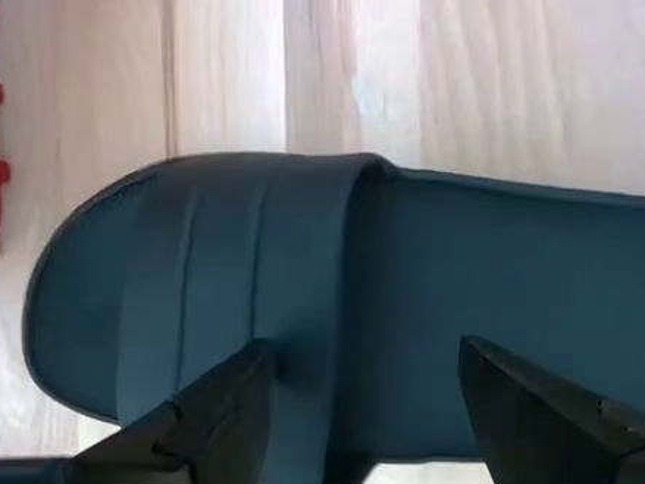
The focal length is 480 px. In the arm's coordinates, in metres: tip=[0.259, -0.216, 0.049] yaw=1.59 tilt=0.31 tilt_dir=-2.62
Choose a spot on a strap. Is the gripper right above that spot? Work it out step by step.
Strap: at (212, 280)
Where the gripper would land: (370, 321)
Error right in the picture ≈ -0.039 m
Error up in the picture ≈ 0.016 m
Picture right, in the arm's axes = (cos(yaw), sin(yaw)) = (cos(1.59), sin(1.59)) = (-0.019, 1.000)
Picture up, in the arm's axes = (-sin(yaw), cos(yaw)) = (-1.000, -0.019)
Move = error right × picture right + error up × picture up = -0.039 × (-0.019, 1.000) + 0.016 × (-1.000, -0.019) = (-0.015, -0.039) m
Target = tip + move = (0.259, -0.216) + (-0.015, -0.039) = (0.244, -0.255) m
Distance to move = √((-0.015)² + (-0.039)²) = 0.042 m
Lined up (within 0.02 m)? 0.042 ≥ 0.02, so no
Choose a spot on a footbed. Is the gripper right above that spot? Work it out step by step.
Footbed: at (550, 294)
Where the gripper would land: (370, 321)
Error right in the picture ≈ 0.053 m
Error up in the picture ≈ 0.009 m
Picture right, in the arm's axes = (cos(yaw), sin(yaw)) = (cos(1.59), sin(1.59)) = (-0.019, 1.000)
Picture up, in the arm's axes = (-sin(yaw), cos(yaw)) = (-1.000, -0.019)
Move = error right × picture right + error up × picture up = 0.053 × (-0.019, 1.000) + 0.009 × (-1.000, -0.019) = (-0.010, 0.053) m
Target = tip + move = (0.259, -0.216) + (-0.010, 0.053) = (0.249, -0.163) m
Distance to move = √((-0.010)² + 0.053²) = 0.054 m
Lined up (within 0.02 m)? 0.054 ≥ 0.02, so no
